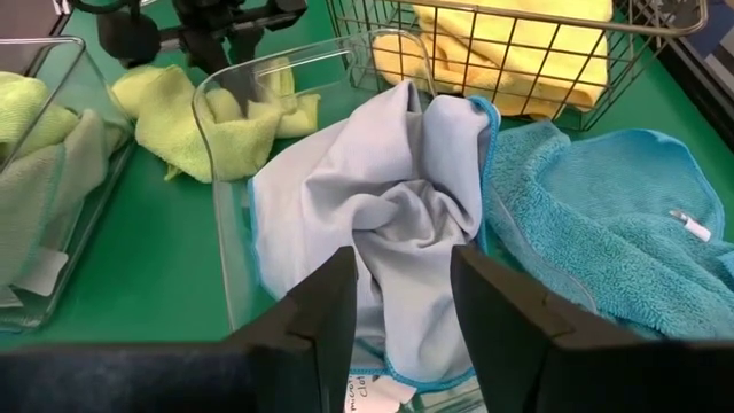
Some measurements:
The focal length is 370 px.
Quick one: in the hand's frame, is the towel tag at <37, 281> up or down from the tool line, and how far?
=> Down by 9.6 cm.
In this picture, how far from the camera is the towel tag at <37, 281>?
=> 28.2 cm.
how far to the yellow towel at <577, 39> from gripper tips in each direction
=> Right by 17.2 cm, up by 8.0 cm and forward by 25.9 cm.
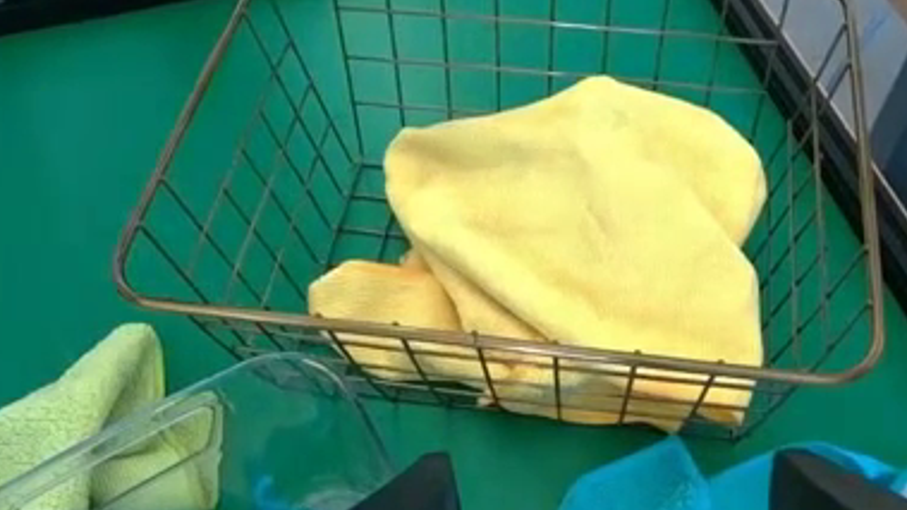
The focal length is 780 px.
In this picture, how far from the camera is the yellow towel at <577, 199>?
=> 37.8 cm.
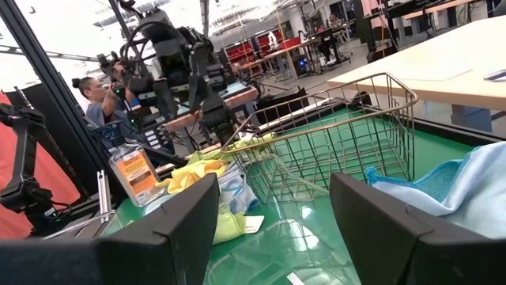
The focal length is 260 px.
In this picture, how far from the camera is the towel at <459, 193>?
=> 26.6 cm.
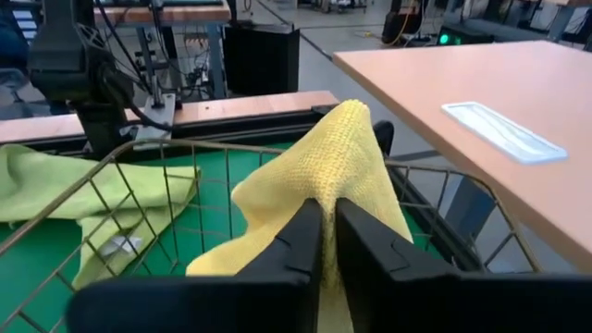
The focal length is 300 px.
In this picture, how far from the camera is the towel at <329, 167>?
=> 10.7 cm.
